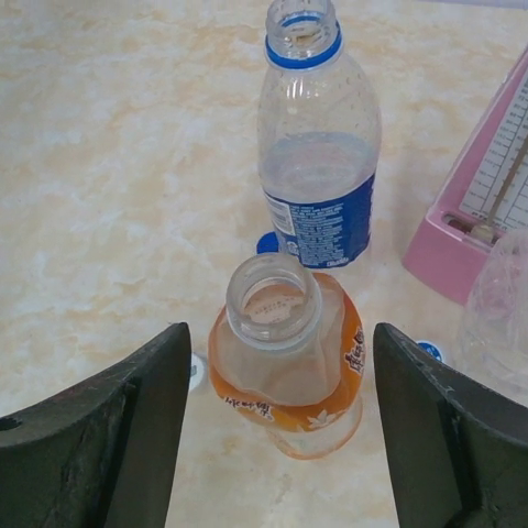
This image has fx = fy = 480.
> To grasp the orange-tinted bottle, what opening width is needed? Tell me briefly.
Something like 58 millimetres.
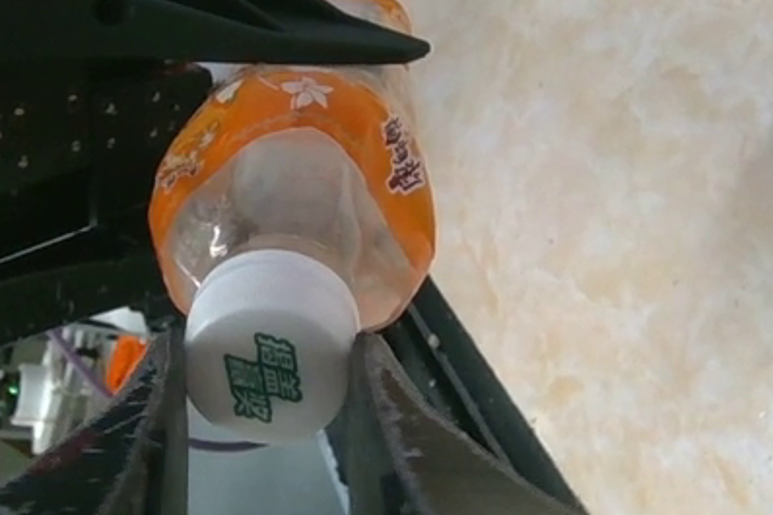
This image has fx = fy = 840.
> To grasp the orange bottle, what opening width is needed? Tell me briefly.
Something like 60 millimetres.
